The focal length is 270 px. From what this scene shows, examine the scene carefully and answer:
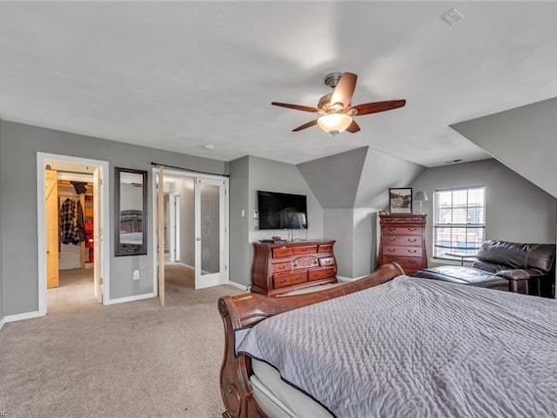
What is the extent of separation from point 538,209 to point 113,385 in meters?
6.10

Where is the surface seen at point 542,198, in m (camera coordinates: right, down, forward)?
(4.31, -0.18, 4.25)

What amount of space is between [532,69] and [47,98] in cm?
430

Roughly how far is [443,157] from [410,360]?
4766 mm

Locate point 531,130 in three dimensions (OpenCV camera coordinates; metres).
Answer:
(2.75, -0.85, 2.84)

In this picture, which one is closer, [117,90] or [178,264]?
[117,90]

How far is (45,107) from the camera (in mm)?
2915

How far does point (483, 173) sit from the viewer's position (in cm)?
494

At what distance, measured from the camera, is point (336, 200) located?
5.63 m

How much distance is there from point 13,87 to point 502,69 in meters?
4.18

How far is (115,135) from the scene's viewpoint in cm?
385

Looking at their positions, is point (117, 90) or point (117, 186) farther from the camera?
point (117, 186)

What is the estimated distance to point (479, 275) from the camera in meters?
3.33

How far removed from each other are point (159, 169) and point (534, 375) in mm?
4696

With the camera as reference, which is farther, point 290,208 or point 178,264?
point 178,264

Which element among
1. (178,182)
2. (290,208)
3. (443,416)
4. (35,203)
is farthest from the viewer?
(178,182)

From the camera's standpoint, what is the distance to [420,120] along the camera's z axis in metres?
3.14

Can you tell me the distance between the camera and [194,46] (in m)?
1.86

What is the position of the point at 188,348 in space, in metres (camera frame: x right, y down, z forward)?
(-0.88, 1.36, 2.67)

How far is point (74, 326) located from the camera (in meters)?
3.20

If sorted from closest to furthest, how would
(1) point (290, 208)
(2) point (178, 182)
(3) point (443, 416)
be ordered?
(3) point (443, 416), (1) point (290, 208), (2) point (178, 182)

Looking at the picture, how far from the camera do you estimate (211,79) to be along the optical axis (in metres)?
2.29

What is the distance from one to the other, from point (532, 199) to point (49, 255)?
853 centimetres
